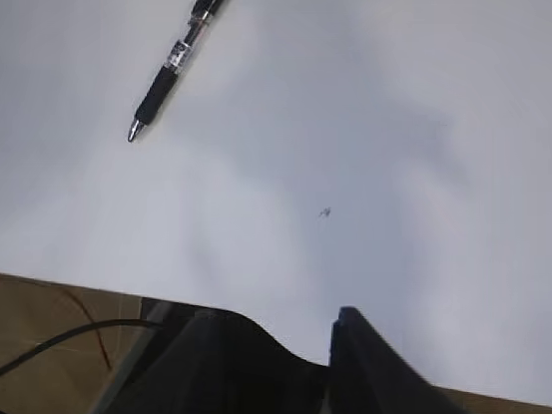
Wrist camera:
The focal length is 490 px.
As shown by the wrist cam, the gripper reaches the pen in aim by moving up.
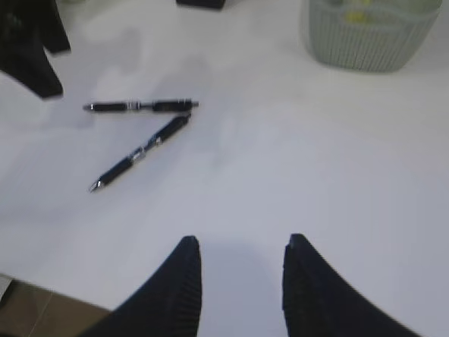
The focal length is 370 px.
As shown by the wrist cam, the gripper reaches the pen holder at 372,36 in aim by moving up.
